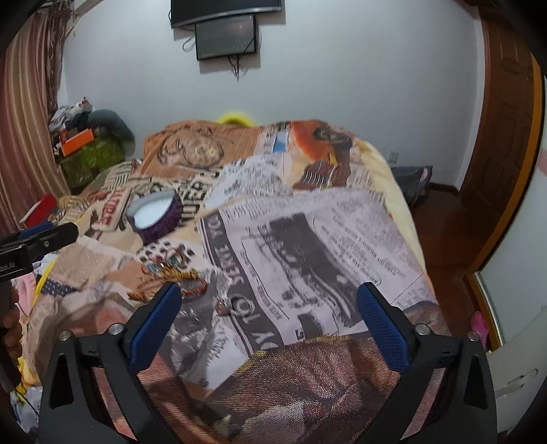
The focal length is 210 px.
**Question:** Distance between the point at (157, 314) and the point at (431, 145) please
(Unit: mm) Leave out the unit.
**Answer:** 1973

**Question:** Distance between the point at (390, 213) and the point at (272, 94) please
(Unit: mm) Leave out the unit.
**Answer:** 1200

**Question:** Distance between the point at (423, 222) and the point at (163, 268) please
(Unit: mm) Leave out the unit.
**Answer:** 1626

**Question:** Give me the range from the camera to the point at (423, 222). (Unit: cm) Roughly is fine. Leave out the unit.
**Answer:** 124

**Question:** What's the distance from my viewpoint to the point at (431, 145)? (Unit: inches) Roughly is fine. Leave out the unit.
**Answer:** 50

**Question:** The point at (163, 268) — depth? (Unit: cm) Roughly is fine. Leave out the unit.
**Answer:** 20

